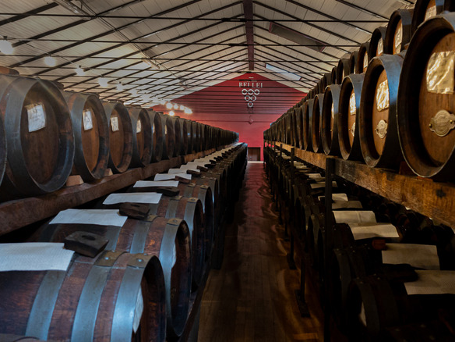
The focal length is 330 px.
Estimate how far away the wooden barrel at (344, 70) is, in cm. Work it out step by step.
Edge pixels: (351, 54), (335, 83)
Real span ≈ 32.6 cm
Apparent span = √((351 − 335)² + (83 − 54)²) = 33 px
Depth = focal length × real span / apparent span = 330 × 32.6 / 33 = 326.0 cm
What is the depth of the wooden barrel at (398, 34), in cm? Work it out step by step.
Edge pixels: (399, 9), (396, 54)
Real span ≈ 31.4 cm
Apparent span = √((399 − 396)² + (54 − 9)²) = 45 px
Depth = focal length × real span / apparent span = 330 × 31.4 / 45 = 230.3 cm
